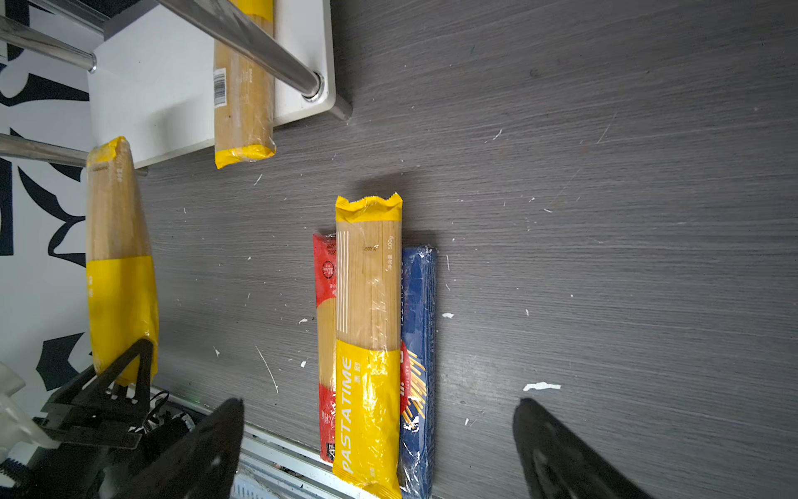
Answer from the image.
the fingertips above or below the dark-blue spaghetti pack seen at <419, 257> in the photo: below
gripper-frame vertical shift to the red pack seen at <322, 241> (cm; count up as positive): -7
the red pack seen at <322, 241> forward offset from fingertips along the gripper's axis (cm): 27
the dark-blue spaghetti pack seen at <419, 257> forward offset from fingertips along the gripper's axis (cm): 21
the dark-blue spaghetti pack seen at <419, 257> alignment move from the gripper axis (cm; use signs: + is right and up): [+3, -6]
